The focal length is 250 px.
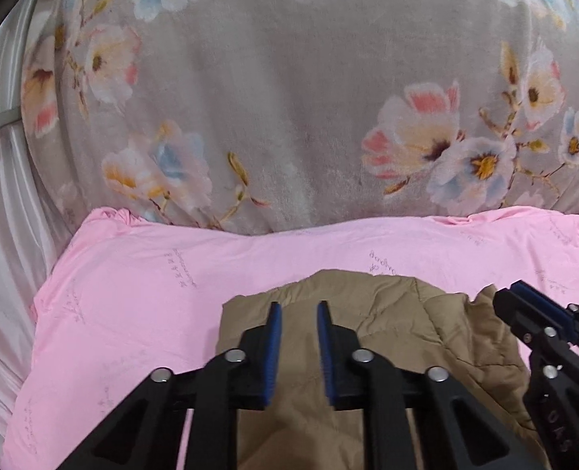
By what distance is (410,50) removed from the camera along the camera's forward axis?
246 millimetres

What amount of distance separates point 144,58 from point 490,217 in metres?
0.731

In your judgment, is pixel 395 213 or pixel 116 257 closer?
pixel 116 257

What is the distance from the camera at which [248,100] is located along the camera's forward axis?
32.5 cm

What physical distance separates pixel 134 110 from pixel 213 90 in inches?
6.18

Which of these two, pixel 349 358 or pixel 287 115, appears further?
pixel 287 115

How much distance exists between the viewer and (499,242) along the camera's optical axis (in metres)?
0.369

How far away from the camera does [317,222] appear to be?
1.586 feet

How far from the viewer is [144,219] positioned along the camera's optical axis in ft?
1.639

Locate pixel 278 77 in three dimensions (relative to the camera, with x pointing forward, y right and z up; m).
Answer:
(0.299, -0.018, 0.223)

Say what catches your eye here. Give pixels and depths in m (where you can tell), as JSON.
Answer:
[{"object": "pink sheet", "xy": [138, 296], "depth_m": 0.329}, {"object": "tan quilted garment", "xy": [395, 336]}]

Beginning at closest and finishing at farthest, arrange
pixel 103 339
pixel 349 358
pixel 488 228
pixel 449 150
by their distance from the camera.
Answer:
1. pixel 349 358
2. pixel 103 339
3. pixel 449 150
4. pixel 488 228

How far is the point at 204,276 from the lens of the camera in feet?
1.269

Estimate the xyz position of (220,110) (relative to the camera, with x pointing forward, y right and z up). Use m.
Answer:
(0.336, -0.107, 0.192)

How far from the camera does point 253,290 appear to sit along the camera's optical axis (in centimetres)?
37.1

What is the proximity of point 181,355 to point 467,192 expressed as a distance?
1.895ft

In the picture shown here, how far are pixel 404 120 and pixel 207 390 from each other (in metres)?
0.403

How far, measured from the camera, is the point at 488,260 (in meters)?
0.335
